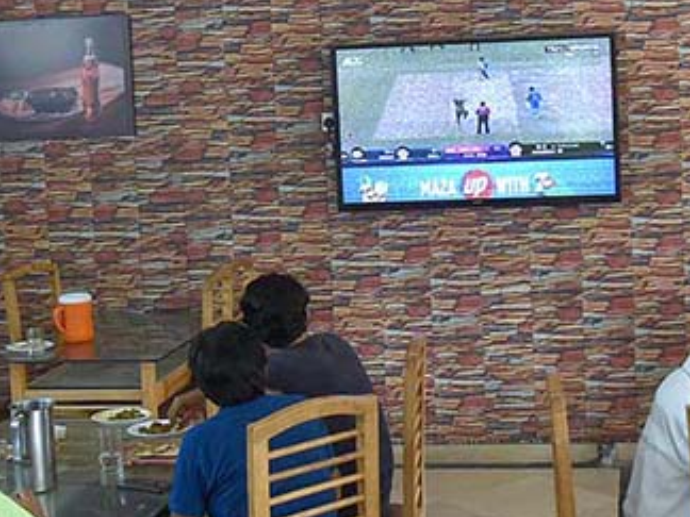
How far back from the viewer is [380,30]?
262 inches

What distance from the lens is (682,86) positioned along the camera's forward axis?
6.43 metres

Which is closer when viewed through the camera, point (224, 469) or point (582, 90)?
point (224, 469)

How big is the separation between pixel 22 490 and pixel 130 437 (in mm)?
522

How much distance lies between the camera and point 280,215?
6.83m

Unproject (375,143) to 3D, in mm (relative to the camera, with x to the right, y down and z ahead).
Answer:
(136, -500, 6649)

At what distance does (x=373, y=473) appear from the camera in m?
3.43

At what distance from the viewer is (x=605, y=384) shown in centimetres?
663

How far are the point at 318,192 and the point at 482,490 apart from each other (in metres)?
1.54

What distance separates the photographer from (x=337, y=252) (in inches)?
267

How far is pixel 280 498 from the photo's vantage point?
127 inches

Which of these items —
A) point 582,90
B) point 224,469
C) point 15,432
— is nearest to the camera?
point 224,469

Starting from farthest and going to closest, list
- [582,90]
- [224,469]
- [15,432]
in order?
[582,90]
[15,432]
[224,469]

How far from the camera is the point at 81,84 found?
22.8 ft

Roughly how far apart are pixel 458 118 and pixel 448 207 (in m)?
0.39

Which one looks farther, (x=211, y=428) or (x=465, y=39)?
(x=465, y=39)

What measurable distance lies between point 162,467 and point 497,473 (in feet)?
9.04

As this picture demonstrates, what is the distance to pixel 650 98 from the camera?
645cm

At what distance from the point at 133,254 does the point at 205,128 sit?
0.66m

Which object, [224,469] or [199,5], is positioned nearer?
[224,469]

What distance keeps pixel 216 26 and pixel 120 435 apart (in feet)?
9.75

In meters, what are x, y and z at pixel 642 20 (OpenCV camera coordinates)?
(1.26, -1.01, 6.43)

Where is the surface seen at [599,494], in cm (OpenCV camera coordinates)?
(102, 94, 604)
